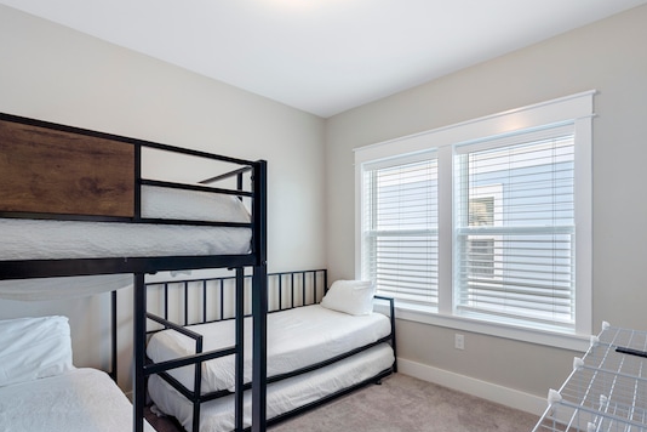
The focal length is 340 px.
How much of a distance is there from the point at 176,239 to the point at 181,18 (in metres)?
1.81

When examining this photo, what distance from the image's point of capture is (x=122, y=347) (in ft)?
8.28

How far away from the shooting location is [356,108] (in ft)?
12.0

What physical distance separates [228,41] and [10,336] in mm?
2263

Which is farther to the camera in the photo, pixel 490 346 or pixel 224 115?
pixel 224 115

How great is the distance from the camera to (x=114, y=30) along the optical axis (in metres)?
2.42

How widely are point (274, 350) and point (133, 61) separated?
2.35 m

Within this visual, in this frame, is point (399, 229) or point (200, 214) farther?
point (399, 229)

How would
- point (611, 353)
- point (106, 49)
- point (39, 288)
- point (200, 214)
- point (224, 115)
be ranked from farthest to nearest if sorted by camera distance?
point (224, 115)
point (106, 49)
point (611, 353)
point (39, 288)
point (200, 214)

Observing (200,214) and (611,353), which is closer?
(200,214)

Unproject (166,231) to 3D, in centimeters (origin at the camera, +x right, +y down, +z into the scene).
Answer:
(-49, 5, 109)

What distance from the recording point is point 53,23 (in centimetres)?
234

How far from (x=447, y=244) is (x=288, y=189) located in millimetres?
1702

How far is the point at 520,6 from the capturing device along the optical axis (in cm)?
205

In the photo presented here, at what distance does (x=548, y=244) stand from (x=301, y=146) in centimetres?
252

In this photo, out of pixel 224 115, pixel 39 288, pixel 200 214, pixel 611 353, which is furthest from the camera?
pixel 224 115

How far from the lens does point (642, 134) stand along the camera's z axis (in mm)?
1959

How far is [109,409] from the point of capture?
1.52 m

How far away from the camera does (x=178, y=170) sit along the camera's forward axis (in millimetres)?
2801

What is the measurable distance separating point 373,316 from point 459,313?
765mm

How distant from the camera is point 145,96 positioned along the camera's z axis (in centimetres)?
270

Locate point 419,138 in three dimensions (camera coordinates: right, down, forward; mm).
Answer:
(887, -698, 3065)

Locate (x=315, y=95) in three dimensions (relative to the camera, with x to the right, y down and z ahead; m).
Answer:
(-0.07, -1.18, 3.38)
